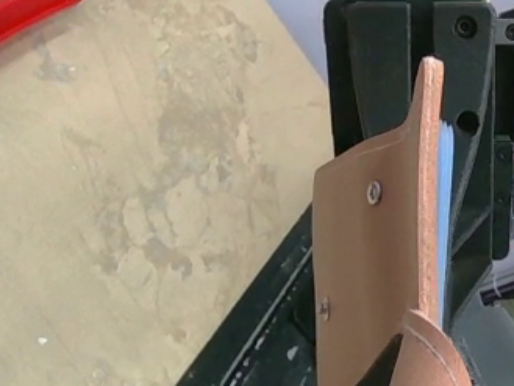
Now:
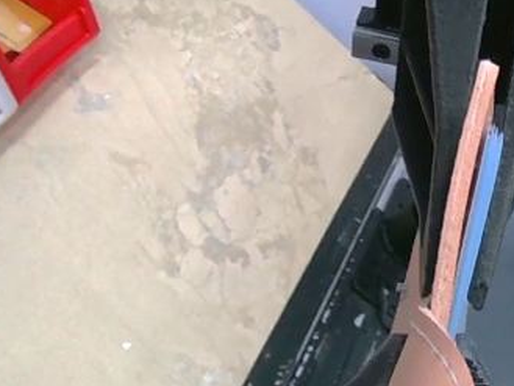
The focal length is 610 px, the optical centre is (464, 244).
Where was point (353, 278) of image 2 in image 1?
[293, 308]
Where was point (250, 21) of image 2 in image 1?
[232, 27]
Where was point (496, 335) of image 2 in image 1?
out of view
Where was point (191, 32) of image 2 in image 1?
[172, 23]
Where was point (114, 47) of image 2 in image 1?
[90, 20]
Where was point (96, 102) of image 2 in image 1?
[59, 71]
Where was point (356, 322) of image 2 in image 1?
[289, 354]
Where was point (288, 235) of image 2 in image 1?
[234, 251]
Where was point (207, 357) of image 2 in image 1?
[128, 367]
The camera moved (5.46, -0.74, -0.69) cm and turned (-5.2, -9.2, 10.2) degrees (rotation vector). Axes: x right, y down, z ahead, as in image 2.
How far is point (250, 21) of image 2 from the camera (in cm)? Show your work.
In image 1: (232, 27)
Lens distortion: small
Corrected for the turn = (232, 27) rotated by (5.2, 9.2, -10.2) degrees = (294, 12)
Parallax in x = 294 - 250 = 44 px
Pixels from centre = 294 - 464 = -170 px
Depth = (focal length * move right - pixels from centre * move ahead) / parallax = (610 * 5.46 - (-170) * (-0.69)) / 44 = (3330.6 - 117.3) / 44 = 3213.3 / 44 = 73.0 cm
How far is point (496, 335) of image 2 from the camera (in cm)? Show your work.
In image 1: out of view, so can't triangulate
Depth by eye: about 79.7 cm
